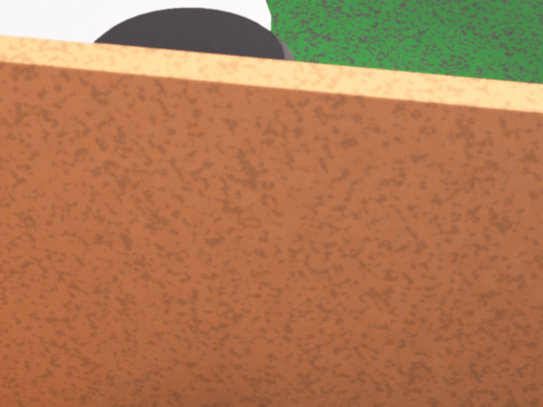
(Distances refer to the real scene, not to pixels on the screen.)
est. distance pixel (367, 80) to pixel (41, 254): 0.100 m
farther target (pixel (147, 74), pixel (138, 291)): pixel (138, 291)
pixel (445, 393) depth estimate: 0.275 m
more remote of pixel (395, 66) and pixel (338, 303): pixel (395, 66)
